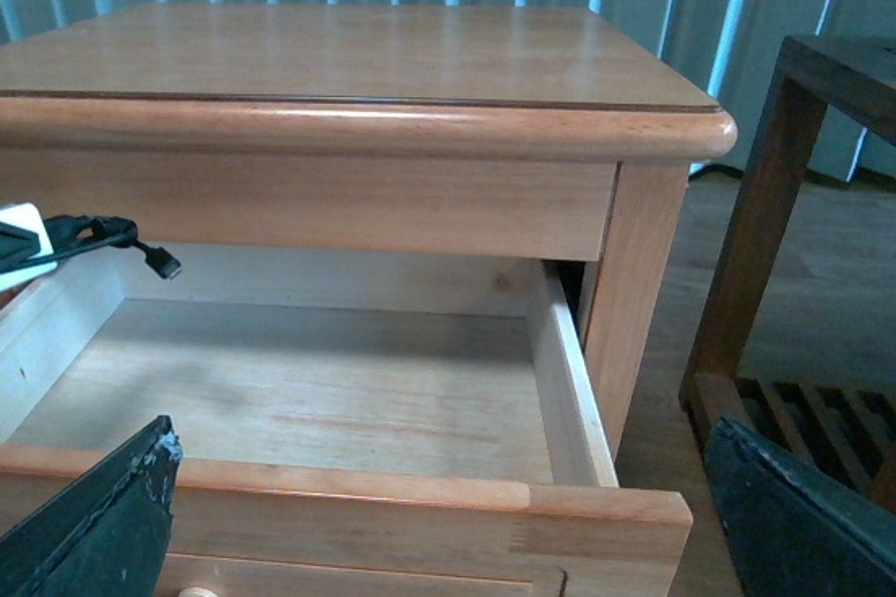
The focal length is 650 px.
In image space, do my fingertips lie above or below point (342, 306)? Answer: below
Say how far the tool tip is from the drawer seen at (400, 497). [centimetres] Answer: 14.0 cm
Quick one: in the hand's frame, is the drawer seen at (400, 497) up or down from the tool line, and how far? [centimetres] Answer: down 11.0 cm
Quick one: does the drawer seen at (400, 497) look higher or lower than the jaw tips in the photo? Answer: lower
